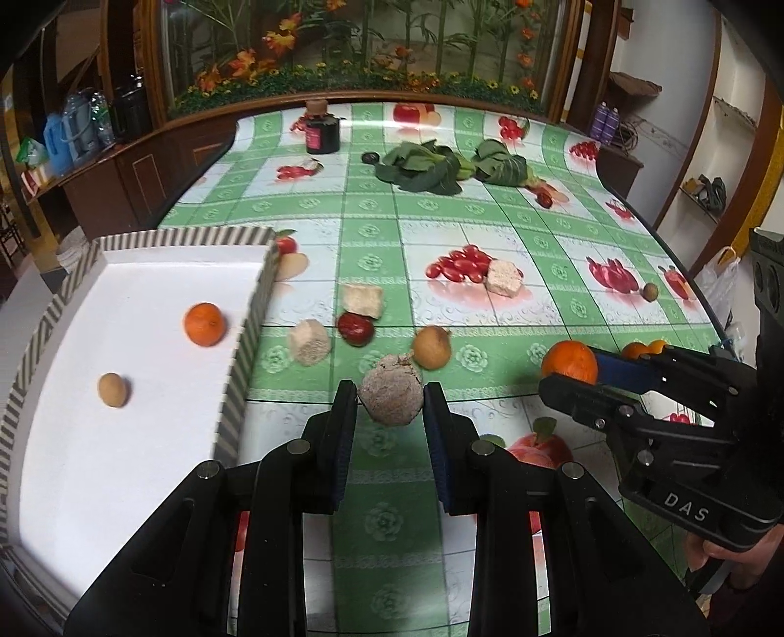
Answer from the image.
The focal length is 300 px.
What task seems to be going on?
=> Grippers are picking up food items from a table, perhaps to sort them into the white tray.
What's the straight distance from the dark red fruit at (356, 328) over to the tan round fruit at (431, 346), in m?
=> 0.051 meters.
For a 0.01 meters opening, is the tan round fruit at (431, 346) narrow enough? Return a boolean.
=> False
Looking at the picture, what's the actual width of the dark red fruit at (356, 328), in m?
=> 0.027 meters.
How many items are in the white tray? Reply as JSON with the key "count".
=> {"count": 2}
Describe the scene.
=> Two black grippers reach over a table covered with a green and white checked cloth printed with fruit. Various round foods, pale chunks, leafy greens and a dark jar are spread over it, with a white striped-edge tray on the left. Behind the table is a wood-framed panel showing flowers and bamboo-like stalks.
